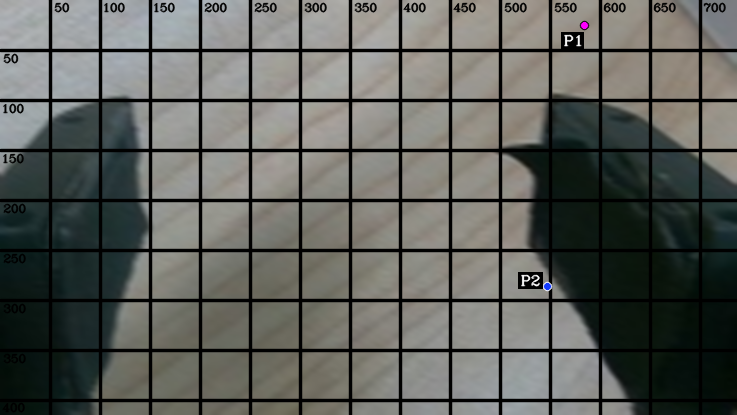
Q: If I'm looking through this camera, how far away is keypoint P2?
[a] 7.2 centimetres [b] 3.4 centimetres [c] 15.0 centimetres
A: c
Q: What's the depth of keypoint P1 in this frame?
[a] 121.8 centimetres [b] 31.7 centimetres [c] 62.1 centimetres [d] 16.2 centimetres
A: d
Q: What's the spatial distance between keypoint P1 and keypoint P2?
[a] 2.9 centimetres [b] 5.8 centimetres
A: b
